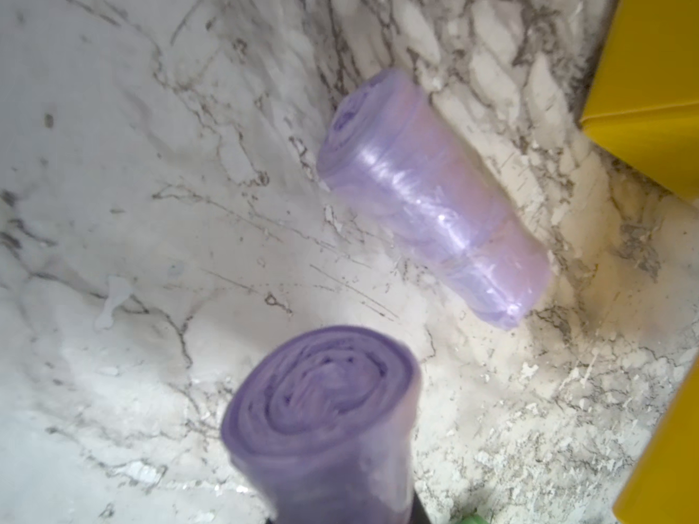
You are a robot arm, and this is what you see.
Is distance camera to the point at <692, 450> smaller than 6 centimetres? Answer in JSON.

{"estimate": false}

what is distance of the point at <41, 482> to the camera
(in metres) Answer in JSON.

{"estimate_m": 0.102}

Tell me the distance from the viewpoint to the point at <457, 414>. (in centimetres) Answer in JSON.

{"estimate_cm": 18.0}

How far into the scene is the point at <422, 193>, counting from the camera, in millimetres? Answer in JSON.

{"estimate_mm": 106}

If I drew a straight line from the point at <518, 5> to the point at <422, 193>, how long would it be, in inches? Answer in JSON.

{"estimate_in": 3.8}

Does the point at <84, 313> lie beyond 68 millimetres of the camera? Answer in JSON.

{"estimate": true}

